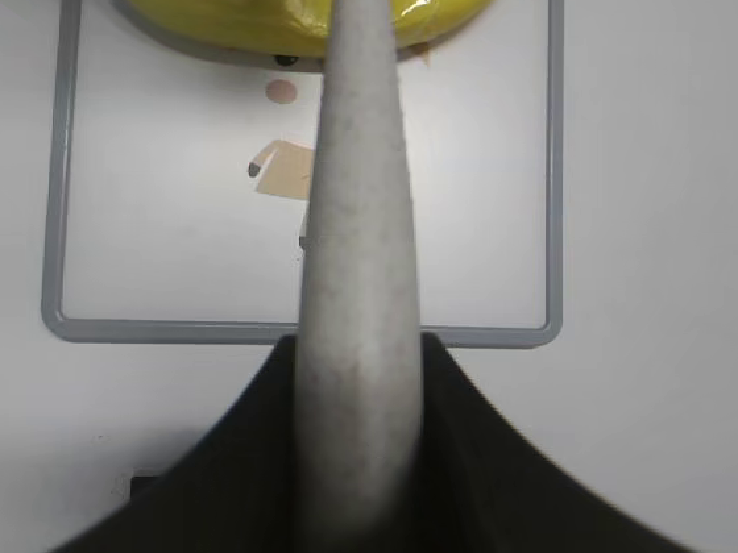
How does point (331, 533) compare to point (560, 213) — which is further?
point (560, 213)

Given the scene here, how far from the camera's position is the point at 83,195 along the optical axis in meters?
0.265

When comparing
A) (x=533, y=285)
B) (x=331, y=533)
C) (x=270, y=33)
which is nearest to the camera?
(x=331, y=533)

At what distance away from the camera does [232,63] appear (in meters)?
0.274

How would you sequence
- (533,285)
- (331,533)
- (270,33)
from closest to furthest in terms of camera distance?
(331,533) < (270,33) < (533,285)

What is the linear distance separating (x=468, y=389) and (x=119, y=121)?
0.733 ft

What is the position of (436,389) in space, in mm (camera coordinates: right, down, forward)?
(10, 17, 96)

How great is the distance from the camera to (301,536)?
85 millimetres

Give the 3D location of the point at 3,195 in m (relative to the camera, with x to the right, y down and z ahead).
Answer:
(-0.149, -0.033, 0.265)

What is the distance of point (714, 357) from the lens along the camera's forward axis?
308 millimetres

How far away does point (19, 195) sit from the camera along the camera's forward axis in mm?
266

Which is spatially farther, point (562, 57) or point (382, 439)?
point (562, 57)

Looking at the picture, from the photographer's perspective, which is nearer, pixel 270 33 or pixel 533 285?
pixel 270 33

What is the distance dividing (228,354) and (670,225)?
0.211 m

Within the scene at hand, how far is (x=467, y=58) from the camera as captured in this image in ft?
0.951

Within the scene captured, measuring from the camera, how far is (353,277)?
3.55 inches

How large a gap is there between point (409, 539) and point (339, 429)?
1.6 centimetres

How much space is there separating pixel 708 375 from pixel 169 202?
0.257 meters

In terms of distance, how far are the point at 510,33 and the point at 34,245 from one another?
0.741ft

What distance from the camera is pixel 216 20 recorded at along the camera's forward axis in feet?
0.817

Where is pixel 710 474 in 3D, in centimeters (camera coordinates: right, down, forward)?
(15.9, 9.2, 30.7)

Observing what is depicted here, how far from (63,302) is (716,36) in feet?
1.050

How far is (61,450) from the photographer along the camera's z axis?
0.267 m
